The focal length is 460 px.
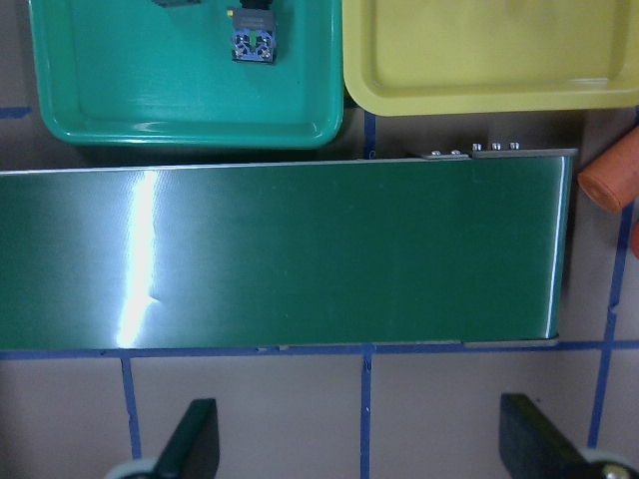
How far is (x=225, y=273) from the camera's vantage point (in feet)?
1.22

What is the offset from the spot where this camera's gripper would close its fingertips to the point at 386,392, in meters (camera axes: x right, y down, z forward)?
(0.055, 0.097, 0.313)

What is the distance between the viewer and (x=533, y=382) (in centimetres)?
46.9

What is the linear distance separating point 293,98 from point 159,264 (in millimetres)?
180

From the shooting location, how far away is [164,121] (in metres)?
0.41

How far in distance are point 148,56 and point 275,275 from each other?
217mm

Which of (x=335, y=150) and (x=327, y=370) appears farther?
(x=327, y=370)

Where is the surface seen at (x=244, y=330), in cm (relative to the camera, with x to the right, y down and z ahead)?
(-6.3, 7.4, 38.1)

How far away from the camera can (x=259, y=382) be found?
47.2 centimetres

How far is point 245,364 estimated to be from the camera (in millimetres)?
467

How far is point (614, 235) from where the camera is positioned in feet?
1.42

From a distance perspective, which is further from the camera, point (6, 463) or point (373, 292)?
point (6, 463)

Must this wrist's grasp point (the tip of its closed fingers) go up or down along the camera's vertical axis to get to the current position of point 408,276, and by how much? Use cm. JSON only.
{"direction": "up", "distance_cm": 2.9}

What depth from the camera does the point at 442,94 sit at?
379 millimetres

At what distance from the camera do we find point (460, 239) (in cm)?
36.1

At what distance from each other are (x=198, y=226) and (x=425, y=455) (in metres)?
0.34

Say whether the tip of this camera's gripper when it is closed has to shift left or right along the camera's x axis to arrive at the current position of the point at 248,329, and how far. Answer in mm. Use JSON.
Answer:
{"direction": "left", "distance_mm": 72}

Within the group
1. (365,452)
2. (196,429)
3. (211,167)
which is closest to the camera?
(196,429)

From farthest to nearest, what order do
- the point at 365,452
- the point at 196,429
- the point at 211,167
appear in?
the point at 365,452 → the point at 211,167 → the point at 196,429

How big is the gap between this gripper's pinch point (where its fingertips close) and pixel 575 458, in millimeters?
70

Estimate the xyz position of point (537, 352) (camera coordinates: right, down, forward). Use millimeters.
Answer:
(216, 111, 461)

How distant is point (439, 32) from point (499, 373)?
1.078ft

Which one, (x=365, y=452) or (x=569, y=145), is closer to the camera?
(x=569, y=145)

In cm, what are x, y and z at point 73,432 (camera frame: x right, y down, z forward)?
(-26.2, 20.3, 49.0)

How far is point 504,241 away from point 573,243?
11.9cm

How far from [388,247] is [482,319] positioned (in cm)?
9.8

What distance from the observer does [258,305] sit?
0.38 meters
